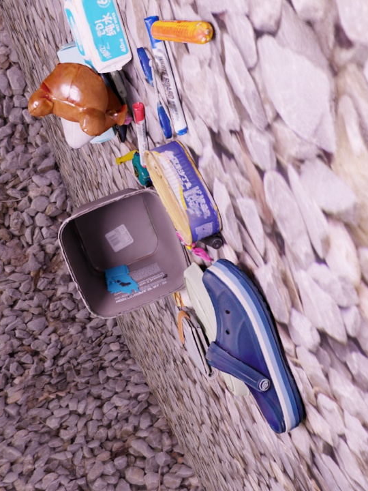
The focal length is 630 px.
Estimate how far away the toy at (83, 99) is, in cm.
97.1
